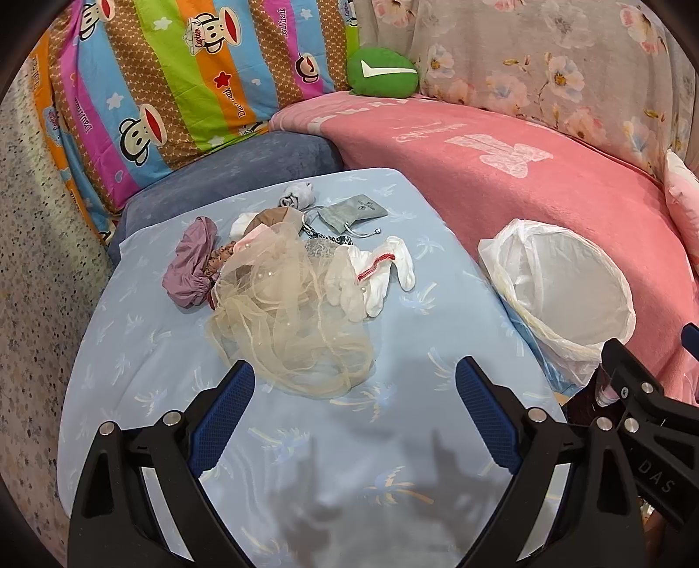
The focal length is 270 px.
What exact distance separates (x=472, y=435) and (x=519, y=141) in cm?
72.8

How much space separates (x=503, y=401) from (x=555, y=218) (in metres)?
0.430

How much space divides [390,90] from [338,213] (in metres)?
1.037

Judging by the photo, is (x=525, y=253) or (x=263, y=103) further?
(x=263, y=103)

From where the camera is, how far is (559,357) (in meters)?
0.214

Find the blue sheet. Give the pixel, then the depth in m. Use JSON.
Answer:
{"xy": [305, 458], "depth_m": 0.187}

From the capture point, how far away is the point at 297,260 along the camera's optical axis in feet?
0.932

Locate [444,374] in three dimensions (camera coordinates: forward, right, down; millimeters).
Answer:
(231, 83, 82)

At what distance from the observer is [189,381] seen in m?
0.241

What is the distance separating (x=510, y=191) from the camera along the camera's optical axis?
40.4cm

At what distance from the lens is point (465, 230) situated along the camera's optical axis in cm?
52.5

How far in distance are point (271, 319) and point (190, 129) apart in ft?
3.092

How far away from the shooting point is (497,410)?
0.072 metres

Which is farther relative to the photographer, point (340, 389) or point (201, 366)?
point (201, 366)

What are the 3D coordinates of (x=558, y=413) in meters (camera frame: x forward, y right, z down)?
(0.181, 0.195, 0.123)

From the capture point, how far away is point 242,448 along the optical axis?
19.2 cm

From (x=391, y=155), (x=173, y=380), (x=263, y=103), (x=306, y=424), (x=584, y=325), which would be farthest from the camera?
(x=263, y=103)

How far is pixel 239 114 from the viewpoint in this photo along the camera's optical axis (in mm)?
834
